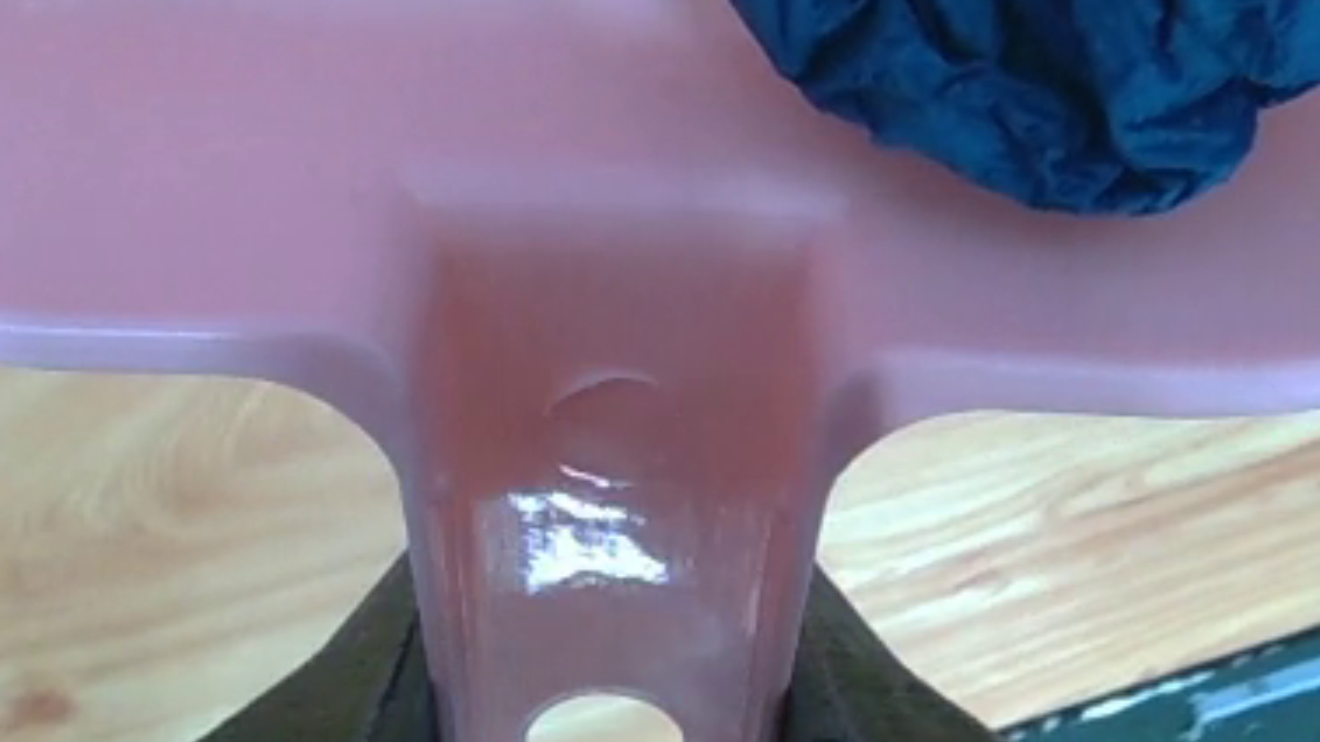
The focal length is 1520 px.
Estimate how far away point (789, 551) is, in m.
0.098
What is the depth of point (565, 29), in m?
0.101
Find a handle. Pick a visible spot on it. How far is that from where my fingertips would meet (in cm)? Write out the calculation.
Where the fingertips would meet: pixel (611, 553), depth ≈ 14.9 cm
Handle: pixel (614, 484), depth ≈ 9.5 cm
Ahead = object depth - fingertip depth = 9.5 - 14.9 = -5.4 cm
Right of the fingertips ≈ 0.1 cm
Down from the fingertips ≈ -1.1 cm
Straight-line distance = √(ahead² + right² + down²) = √((-5.4)² + 0.1² + (-1.1)²) = 5.5 cm
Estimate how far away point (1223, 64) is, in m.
0.089
